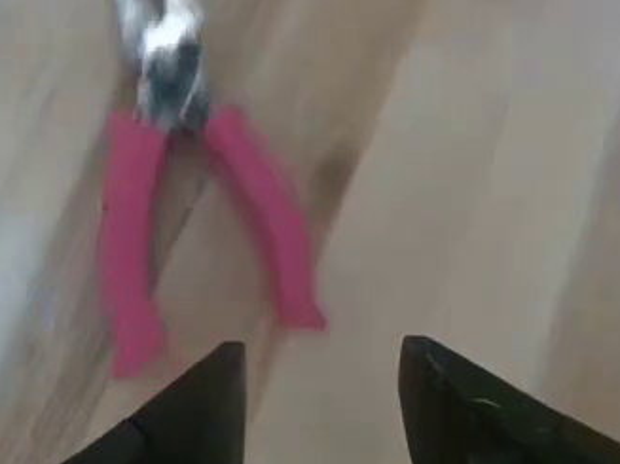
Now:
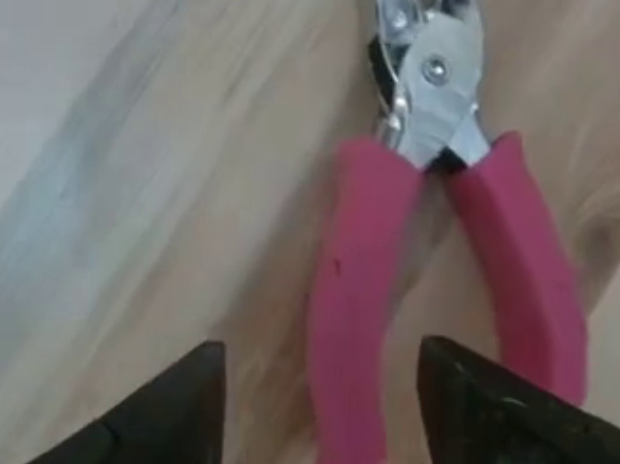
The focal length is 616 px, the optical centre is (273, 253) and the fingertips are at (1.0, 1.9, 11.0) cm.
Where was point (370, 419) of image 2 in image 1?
[155, 316]
